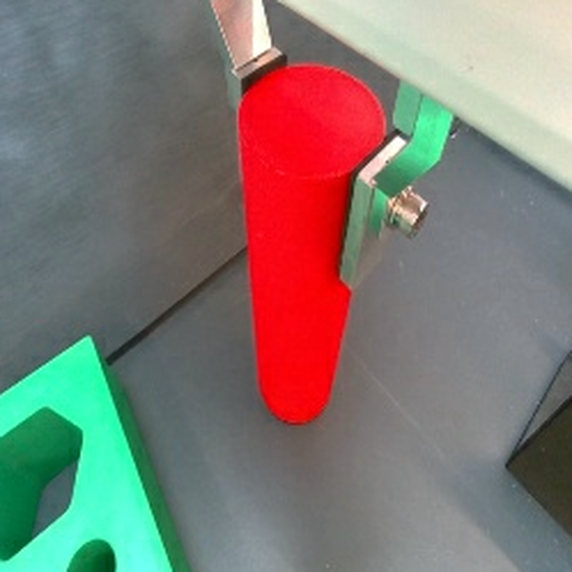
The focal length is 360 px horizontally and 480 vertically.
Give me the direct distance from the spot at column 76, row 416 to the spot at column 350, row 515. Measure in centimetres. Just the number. 15.5
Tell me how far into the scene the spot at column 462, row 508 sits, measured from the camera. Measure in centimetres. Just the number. 20.6
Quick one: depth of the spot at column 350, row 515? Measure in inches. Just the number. 8.1
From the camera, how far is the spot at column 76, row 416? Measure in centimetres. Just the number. 18.6
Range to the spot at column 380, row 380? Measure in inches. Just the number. 9.7
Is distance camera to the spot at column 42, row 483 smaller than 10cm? Nope
